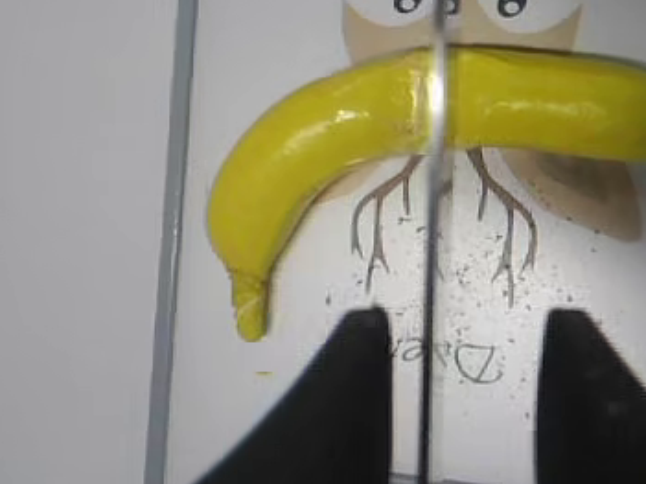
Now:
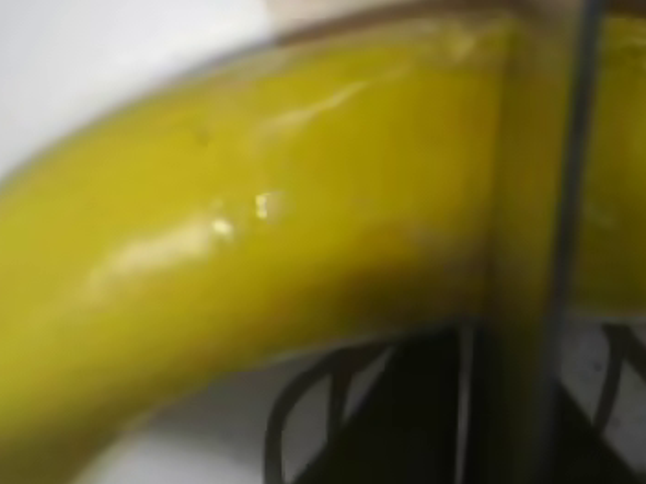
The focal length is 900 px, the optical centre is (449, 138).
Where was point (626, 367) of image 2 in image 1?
[489, 191]
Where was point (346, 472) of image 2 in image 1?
on the gripper
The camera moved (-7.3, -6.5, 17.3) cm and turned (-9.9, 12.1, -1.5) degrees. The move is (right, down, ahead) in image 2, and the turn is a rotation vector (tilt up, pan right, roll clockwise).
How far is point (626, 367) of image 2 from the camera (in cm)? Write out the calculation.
In image 1: (489, 191)
Lens distortion: small
With the camera's turn undone = (489, 191) rotated by (9.9, -12.1, 1.5) degrees = (297, 33)
Shift in y = 33 - 367 = -334 px
Pixels from centre = 33 - 138 = -105 px
Depth = (focal length · move down - pixels from centre · move ahead) / shift = (900 · (-6.5) - (-105) · 17.3) / (-334) = (-5850 - (-1816.5)) / (-334) = -4033.5 / (-334) = 12.1 cm
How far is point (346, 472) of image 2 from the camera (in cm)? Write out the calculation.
In image 1: it moves with the camera, so can't triangulate
Depth by eye ≈ 7.9 cm
